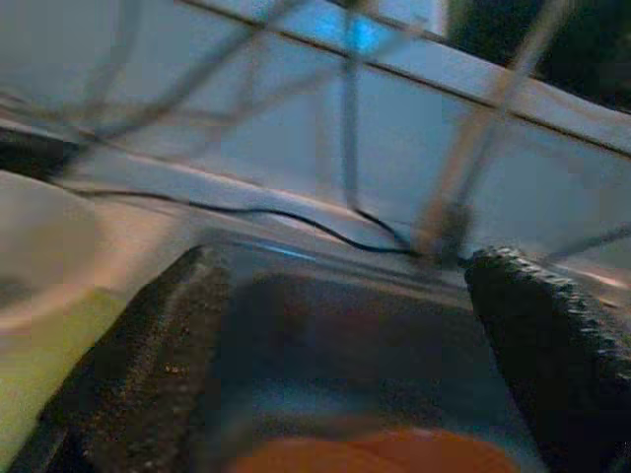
> Which is farther out, point (x=611, y=296) or point (x=412, y=67)?
Point (x=611, y=296).
> How far away does point (x=425, y=132) sit from the point where this was shot (inches)? Write numbers in words.
Seventeen inches.
> Between point (x=412, y=67) and point (x=294, y=27), how far is it (inches)? Write numbers in words.
Five inches.
> the camera and point (x=294, y=27) more than 20 inches apart? (Y/N)
N.
> How far from the camera would you say point (x=474, y=162) is (inches)? Write numbers in words.
Sixteen inches.
